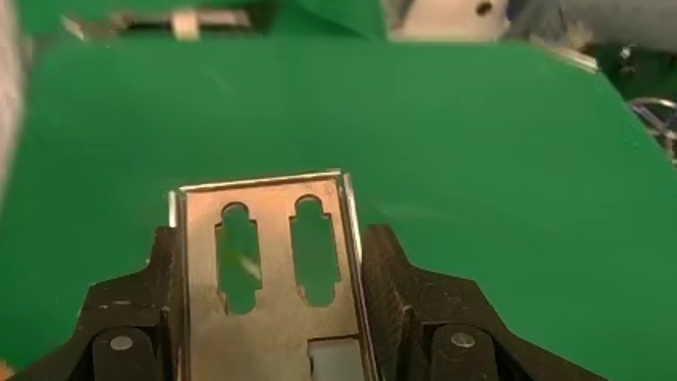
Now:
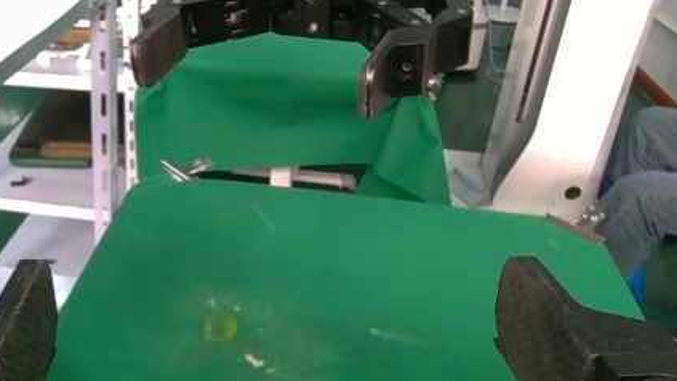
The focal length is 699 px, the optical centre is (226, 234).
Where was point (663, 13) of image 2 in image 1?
out of view
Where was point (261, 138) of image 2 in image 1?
out of view
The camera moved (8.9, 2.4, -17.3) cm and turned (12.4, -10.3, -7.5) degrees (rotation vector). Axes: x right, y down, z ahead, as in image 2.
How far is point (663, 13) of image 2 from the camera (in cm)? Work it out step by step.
In image 1: out of view, so can't triangulate
Depth ≈ 332.7 cm
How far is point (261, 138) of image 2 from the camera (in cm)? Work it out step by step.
In image 1: out of view, so can't triangulate
Depth ≈ 138.4 cm
